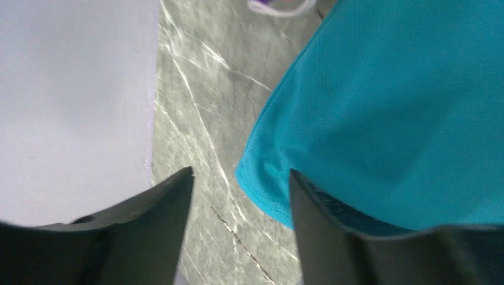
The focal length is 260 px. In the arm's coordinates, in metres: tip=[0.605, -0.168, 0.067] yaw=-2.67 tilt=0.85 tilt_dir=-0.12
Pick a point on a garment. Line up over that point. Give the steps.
Garment: at (380, 120)
Where the gripper would land: (276, 154)
Offset right in the image ≈ 0.058 m
Offset up in the image ≈ 0.040 m
Image right, in the arm's axes = (cos(yaw), sin(yaw)) = (cos(-2.67), sin(-2.67)) = (-0.891, -0.454)
Image up, in the arm's axes = (-sin(yaw), cos(yaw)) = (0.454, -0.891)
Move = offset right × image right + offset up × image up = 0.058 × (-0.891, -0.454) + 0.040 × (0.454, -0.891) = (-0.034, -0.062) m
New position = tip + move = (0.605, -0.168) + (-0.034, -0.062) = (0.571, -0.230) m
Distance to move = √((-0.034)² + (-0.062)²) = 0.071 m
Lined up to begin with (within 0.02 m)? 0.071 ≥ 0.02, so no
